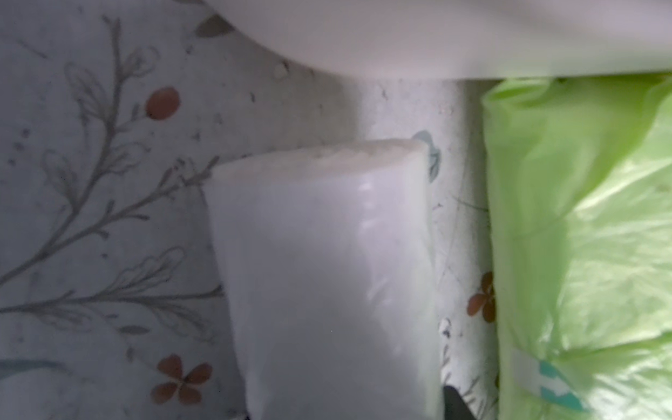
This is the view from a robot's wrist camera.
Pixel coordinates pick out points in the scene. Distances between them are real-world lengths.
(1) What distance separates pixel column 205, row 264 from pixel column 452, row 299? Roughly is fine.
Solution: About 3 in, straight-line.
(2) What distance separates pixel column 536, row 119 from pixel column 59, row 270? Roughly is fine.
Solution: About 4 in, straight-line.
(3) How far does pixel column 59, row 270 lie from the point of view of this shot? Roughly is fine.
Solution: The camera is 3 in from pixel column 59, row 270.
(4) Tell me if pixel column 205, row 264 is nearer to the camera than 2.1 in. (yes/no)
Solution: No
(5) Is the camera closer to pixel column 162, row 215 than to pixel column 452, row 299? (yes/no)
Solution: Yes
(6) please estimate depth for pixel column 536, row 119
Roughly is fine.
Solution: 3 in from the camera.
(7) Find the distance between pixel column 273, row 66 and the camera. Roughly is fine.
Solution: I'd estimate 3 in.
